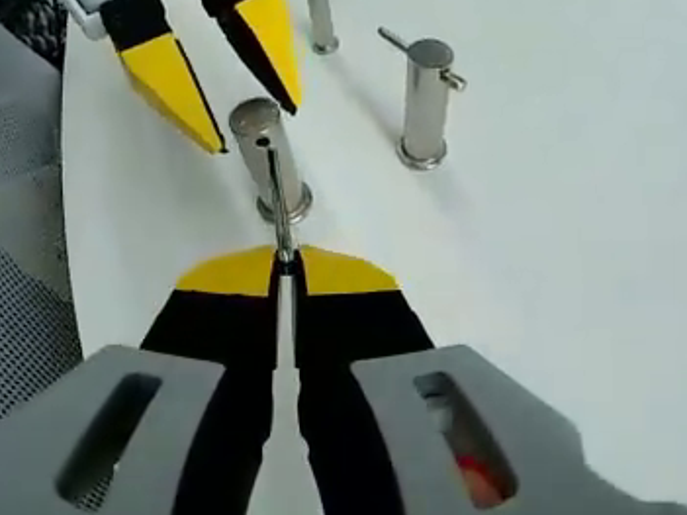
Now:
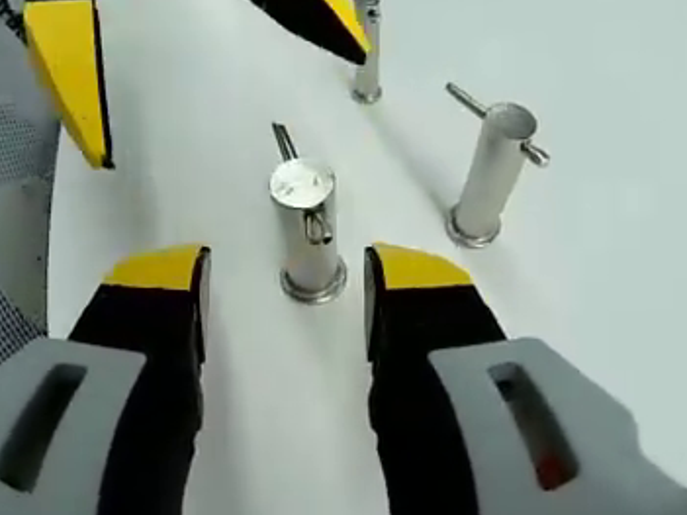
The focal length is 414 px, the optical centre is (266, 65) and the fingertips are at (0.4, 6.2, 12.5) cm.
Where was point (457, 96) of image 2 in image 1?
[387, 38]
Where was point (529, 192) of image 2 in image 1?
[467, 116]
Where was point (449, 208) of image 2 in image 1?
[399, 136]
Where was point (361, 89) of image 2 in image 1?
[319, 42]
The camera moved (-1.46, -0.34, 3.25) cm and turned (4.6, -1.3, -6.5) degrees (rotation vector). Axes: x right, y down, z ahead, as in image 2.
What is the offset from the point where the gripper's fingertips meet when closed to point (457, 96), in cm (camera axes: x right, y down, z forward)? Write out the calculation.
In image 1: (387, 38)
Lens distortion: too large to triangulate
Depth ≈ 14.9 cm
Right of the camera ≈ 7.4 cm
Down from the camera ≈ 1.2 cm
Offset = (right, down, depth) − fingertips = (7.4, 1.2, 14.9) − (0.4, 6.2, 12.5) = (7.0, -5.0, 2.4) cm
Between the fingers? no
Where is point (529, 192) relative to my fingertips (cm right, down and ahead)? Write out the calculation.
In image 1: (467, 116)
Lens distortion: too large to triangulate
Depth ≈ 16.8 cm
Right of the camera ≈ 13.0 cm
Down from the camera ≈ 6.3 cm
Offset = (right, down, depth) − fingertips = (13.0, 6.3, 16.8) − (0.4, 6.2, 12.5) = (12.6, 0.1, 4.3) cm
Between the fingers? no
